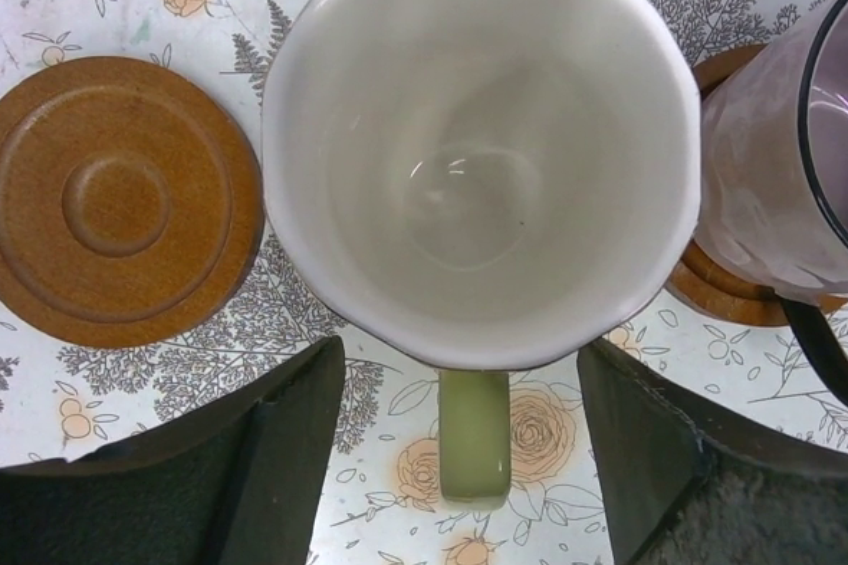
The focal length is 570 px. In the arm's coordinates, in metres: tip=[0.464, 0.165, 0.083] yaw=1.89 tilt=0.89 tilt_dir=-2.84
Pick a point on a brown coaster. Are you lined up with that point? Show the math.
Brown coaster: pixel (131, 203)
Where the gripper would land if lowered vertically: (461, 351)
Offset right in the picture ≈ -0.126 m
Offset up in the picture ≈ 0.049 m
Picture right, in the arm's axes = (cos(yaw), sin(yaw)) = (cos(1.89), sin(1.89)) = (-0.314, 0.949)
Picture up, in the arm's axes = (-sin(yaw), cos(yaw)) = (-0.949, -0.314)
Move = offset right · picture right + offset up · picture up = -0.126 · (-0.314, 0.949) + 0.049 · (-0.949, -0.314) = (-0.007, -0.135) m
New position = tip + move = (0.464, 0.165) + (-0.007, -0.135) = (0.457, 0.030) m
Distance to move = √((-0.007)² + (-0.135)²) = 0.135 m
Lined up (within 0.02 m)? 0.135 ≥ 0.02, so no
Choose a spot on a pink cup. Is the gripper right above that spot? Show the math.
Pink cup: pixel (830, 170)
Where the gripper would land if lowered vertically: (461, 351)
Offset right in the picture ≈ 0.140 m
Offset up in the picture ≈ 0.061 m
Picture right, in the arm's axes = (cos(yaw), sin(yaw)) = (cos(1.89), sin(1.89)) = (-0.314, 0.949)
Picture up, in the arm's axes = (-sin(yaw), cos(yaw)) = (-0.949, -0.314)
Move = offset right · picture right + offset up · picture up = 0.140 · (-0.314, 0.949) + 0.061 · (-0.949, -0.314) = (-0.102, 0.114) m
New position = tip + move = (0.464, 0.165) + (-0.102, 0.114) = (0.362, 0.279) m
Distance to move = √((-0.102)² + 0.114²) = 0.153 m
Lined up (within 0.02 m)? 0.153 ≥ 0.02, so no
